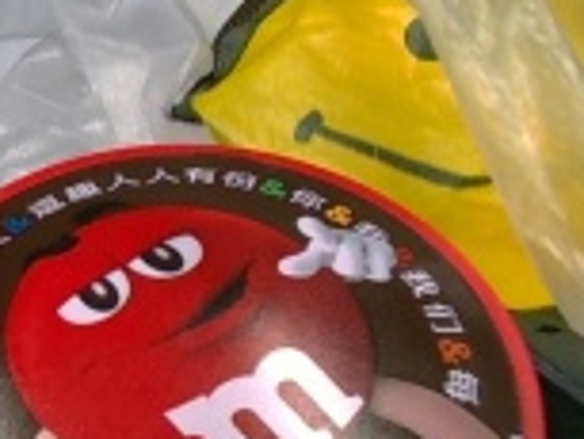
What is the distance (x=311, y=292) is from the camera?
71 millimetres

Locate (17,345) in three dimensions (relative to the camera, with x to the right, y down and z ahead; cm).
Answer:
(-2.2, 1.0, 6.3)

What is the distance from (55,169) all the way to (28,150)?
0.154 m

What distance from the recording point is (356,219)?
0.079 metres

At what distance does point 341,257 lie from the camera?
75 mm

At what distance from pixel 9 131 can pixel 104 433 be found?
0.611 ft

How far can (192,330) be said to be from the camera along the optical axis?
0.214 ft

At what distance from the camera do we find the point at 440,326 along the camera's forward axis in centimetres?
7.3

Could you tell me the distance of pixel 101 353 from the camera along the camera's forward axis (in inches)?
2.46

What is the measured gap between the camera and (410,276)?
76 mm

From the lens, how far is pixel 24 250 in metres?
0.070

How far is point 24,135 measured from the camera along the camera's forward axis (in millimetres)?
228

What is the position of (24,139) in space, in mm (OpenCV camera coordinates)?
(-75, -23, 227)

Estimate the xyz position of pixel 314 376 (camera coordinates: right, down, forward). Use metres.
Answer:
(0.002, 0.012, 0.065)
